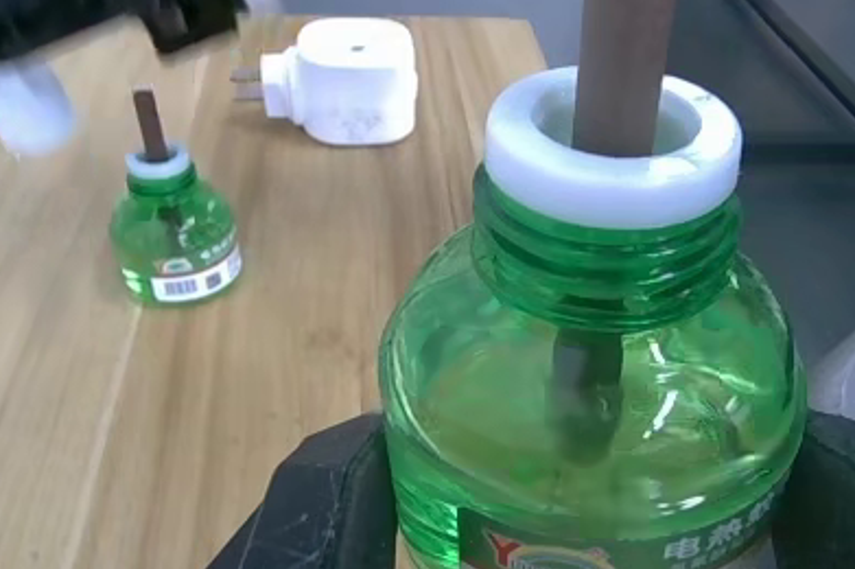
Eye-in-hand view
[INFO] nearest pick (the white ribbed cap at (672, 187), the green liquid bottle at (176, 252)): The white ribbed cap
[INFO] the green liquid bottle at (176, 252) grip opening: 4.1 cm
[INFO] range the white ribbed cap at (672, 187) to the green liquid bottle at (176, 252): 26.4 cm
